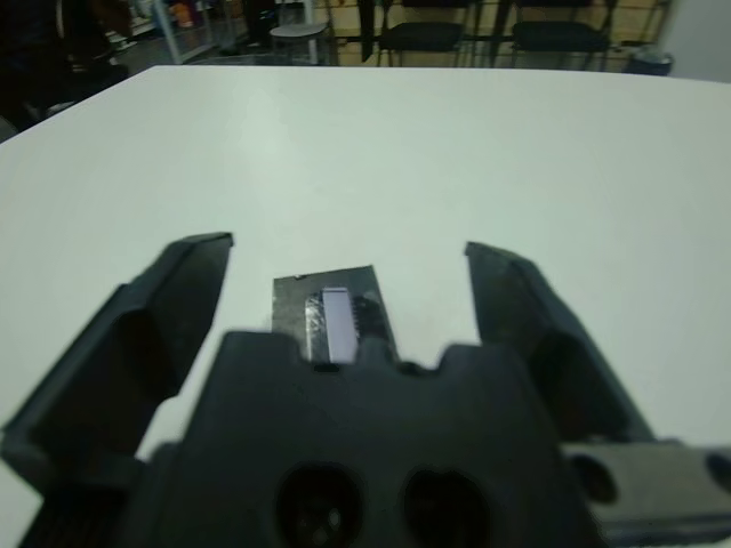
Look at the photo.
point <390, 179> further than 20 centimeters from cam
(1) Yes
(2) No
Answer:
1
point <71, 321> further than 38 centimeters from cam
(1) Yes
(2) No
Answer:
2
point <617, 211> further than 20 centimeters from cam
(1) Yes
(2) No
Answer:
1
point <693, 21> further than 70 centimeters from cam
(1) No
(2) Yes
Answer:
2
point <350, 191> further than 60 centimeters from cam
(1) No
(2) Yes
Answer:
1
